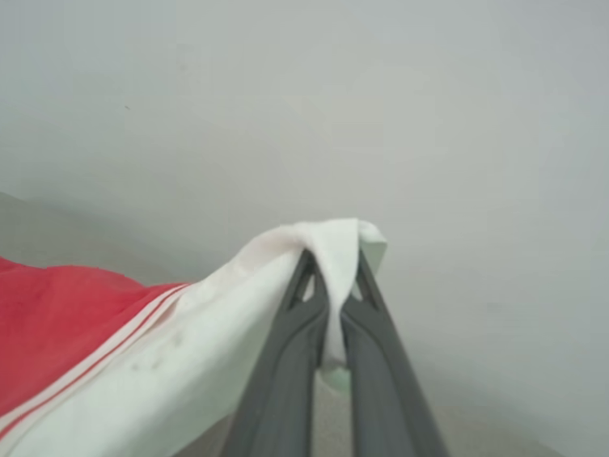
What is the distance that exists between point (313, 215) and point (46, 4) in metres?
0.57

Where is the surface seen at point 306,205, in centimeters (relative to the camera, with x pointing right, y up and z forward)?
(0.4, 3.5, 59.7)

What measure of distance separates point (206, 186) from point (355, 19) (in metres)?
0.35

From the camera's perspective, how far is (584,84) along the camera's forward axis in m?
0.39

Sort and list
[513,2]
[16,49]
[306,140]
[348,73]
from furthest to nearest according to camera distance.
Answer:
1. [16,49]
2. [306,140]
3. [348,73]
4. [513,2]

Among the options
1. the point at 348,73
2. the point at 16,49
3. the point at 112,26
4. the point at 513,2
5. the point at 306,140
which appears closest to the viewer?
the point at 513,2

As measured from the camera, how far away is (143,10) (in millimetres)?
588

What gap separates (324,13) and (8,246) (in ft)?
1.74

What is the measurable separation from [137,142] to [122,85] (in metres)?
0.10

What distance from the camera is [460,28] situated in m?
0.42

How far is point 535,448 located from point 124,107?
2.527 feet

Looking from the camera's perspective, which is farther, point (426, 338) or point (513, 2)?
point (426, 338)

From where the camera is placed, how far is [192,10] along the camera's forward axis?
55.3 centimetres

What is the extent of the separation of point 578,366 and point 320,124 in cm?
48.4

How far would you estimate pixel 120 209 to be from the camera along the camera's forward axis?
0.79m

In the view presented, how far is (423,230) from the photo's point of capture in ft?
1.75

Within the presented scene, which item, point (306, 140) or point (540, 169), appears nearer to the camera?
point (540, 169)

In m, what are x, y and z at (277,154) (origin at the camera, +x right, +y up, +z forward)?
(-0.040, 0.110, 0.585)

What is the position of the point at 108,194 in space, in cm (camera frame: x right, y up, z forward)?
(-37.8, 6.6, 78.6)

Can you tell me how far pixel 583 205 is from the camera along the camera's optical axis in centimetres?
43.2

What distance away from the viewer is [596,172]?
414mm

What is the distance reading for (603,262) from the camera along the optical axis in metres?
0.45

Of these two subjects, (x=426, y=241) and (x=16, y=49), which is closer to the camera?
(x=426, y=241)
